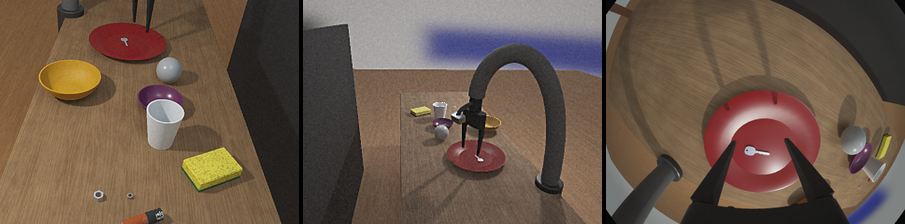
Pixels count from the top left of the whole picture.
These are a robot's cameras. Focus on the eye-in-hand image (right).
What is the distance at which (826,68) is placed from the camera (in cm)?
17.9

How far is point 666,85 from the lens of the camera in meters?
0.185

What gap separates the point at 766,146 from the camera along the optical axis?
207 millimetres

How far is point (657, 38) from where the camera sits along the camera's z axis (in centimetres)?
15.8

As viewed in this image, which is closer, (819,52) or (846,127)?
(819,52)

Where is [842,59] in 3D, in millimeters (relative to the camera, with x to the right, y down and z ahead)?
(194, -118, 173)

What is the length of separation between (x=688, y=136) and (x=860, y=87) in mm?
428

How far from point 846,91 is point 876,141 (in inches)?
11.61

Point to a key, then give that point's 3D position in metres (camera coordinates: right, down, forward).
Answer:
(753, 151), at (-0.004, 0.075, 0.206)

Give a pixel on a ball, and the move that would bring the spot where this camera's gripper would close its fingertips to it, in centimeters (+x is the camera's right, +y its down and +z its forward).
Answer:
(852, 140), offset (18.8, 1.5, 0.1)

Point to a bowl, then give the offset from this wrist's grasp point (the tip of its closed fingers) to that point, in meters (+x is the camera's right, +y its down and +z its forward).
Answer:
[860, 159], offset (0.336, 0.113, 0.067)

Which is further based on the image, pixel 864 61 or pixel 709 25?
pixel 864 61

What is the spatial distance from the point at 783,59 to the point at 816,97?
0.313ft

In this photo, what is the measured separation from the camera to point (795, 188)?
241mm

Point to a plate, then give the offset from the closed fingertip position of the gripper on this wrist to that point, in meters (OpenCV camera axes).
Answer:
[764, 133], offset (0.010, -0.002, 0.046)

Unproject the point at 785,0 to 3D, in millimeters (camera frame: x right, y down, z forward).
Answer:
(151, -562, 339)

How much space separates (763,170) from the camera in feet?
0.721

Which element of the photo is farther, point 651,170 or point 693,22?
point 651,170

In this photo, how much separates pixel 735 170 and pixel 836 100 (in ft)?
0.864

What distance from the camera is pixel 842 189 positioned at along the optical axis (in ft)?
0.854

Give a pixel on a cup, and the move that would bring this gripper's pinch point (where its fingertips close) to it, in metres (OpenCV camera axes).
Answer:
(867, 165), offset (0.375, 0.142, 0.048)

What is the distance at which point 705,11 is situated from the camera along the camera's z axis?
15.2 cm
